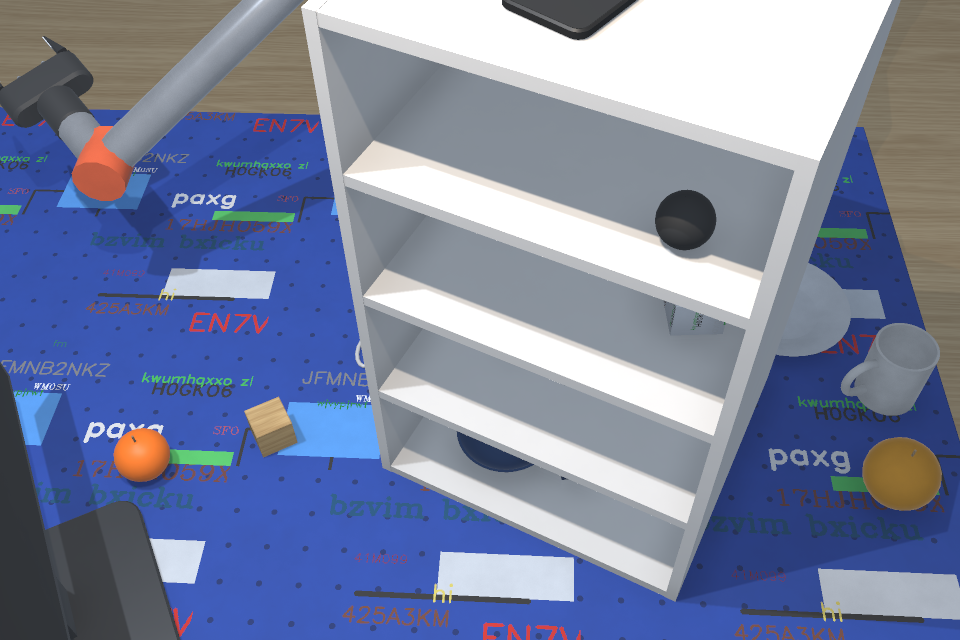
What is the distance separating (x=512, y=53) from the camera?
618mm

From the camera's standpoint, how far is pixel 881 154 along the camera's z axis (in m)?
2.56

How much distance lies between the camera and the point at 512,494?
106.8cm

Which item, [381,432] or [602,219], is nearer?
[602,219]

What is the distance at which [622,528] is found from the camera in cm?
104.0

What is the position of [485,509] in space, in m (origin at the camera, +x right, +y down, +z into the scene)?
(0.006, 0.206, 1.058)

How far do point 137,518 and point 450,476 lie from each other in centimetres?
34.3

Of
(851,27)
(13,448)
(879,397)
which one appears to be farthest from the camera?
(879,397)

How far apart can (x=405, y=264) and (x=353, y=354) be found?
340 millimetres

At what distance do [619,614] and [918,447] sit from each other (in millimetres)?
364

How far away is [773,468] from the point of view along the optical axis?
1098 mm

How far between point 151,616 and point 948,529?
0.84 m

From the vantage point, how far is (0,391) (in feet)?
3.32

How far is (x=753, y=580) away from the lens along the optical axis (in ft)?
3.32

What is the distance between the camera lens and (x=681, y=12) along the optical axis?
2.113ft

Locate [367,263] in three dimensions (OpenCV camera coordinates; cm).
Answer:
(-9.9, -5.0, 85.8)

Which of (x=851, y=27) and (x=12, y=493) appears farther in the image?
(x=12, y=493)
